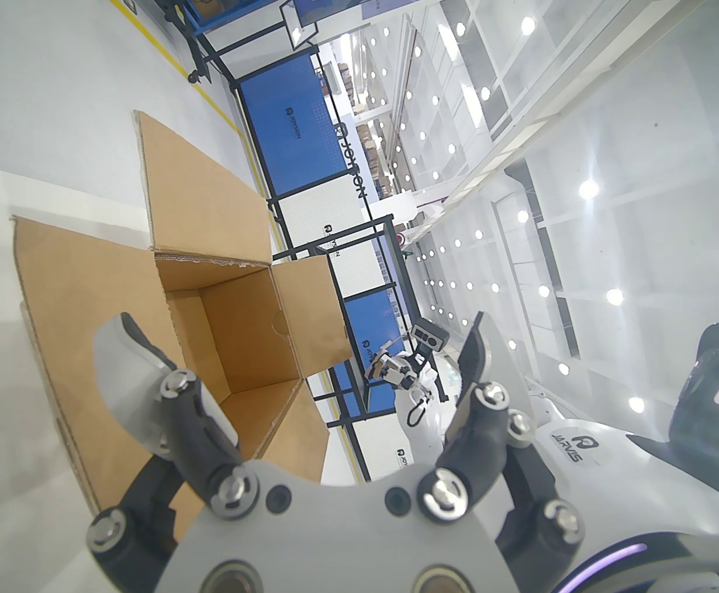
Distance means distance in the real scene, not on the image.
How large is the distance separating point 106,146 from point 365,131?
17.869ft

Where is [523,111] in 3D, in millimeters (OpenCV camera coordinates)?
(2344, -2636, 4045)

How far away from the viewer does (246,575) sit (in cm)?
4.5

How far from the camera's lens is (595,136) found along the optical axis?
387.6 cm

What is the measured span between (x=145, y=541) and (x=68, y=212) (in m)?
0.438

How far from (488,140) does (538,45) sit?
4.415 ft

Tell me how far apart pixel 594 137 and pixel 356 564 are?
5515 mm

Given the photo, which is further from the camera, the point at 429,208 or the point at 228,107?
the point at 429,208

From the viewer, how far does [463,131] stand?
4.960 metres

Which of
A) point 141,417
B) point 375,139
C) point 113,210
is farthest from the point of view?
point 375,139

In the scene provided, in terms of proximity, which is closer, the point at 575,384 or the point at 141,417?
the point at 141,417

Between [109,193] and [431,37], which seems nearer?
[109,193]

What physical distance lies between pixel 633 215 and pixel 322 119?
417.2cm

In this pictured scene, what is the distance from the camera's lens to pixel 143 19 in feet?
5.892

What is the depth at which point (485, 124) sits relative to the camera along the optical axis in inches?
185.99

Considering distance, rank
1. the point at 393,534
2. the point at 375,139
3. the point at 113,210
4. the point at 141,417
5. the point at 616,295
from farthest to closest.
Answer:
1. the point at 375,139
2. the point at 616,295
3. the point at 113,210
4. the point at 141,417
5. the point at 393,534

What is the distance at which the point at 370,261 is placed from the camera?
10.934ft

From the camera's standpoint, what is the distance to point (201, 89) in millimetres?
2410

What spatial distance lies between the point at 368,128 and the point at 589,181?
398.1 centimetres

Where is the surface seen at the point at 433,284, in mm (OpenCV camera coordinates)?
(1758, -290, 6831)

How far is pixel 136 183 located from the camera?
1321 mm

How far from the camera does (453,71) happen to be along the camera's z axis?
4.571 metres

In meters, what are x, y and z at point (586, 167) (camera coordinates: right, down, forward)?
(3.240, -1.841, 4.048)
